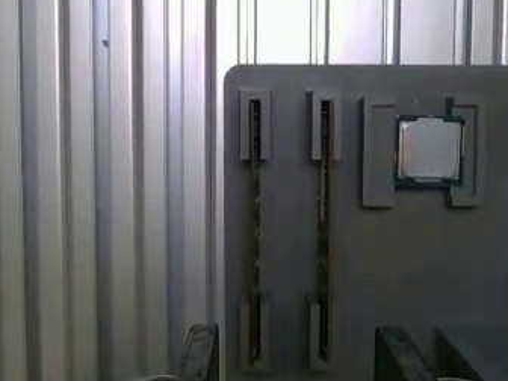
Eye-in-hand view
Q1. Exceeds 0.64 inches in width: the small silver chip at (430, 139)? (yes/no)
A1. yes

